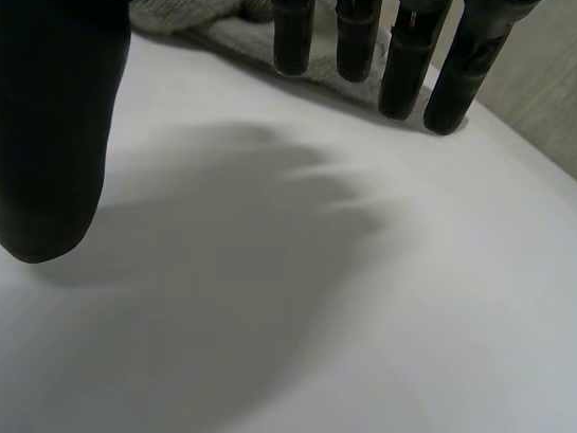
The photo places pixel (558, 137) at a depth of 55.5 cm.
The photo places pixel (486, 118) at a depth of 57.2 cm.
The photo places pixel (570, 94) at a depth of 54.0 cm.
The photo places pixel (542, 14) at a depth of 54.9 cm.
